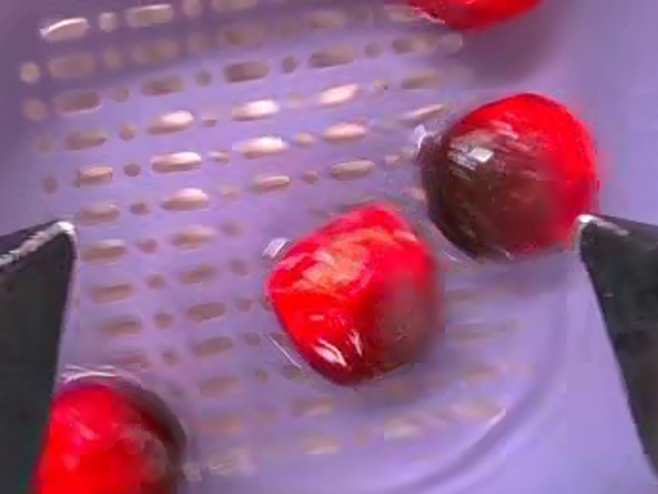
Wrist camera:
pixel (464,242) distance from the cherries near (348,291):
0.028 m
excess range of pixel (381,413) relative to the cherries near (348,291):
0.027 m
3D distance between pixel (381,413) and pixel (364,84):
0.070 m
pixel (464,242) observed depth:
0.149 m
pixel (248,489)–pixel (69,67) distance:
0.095 m
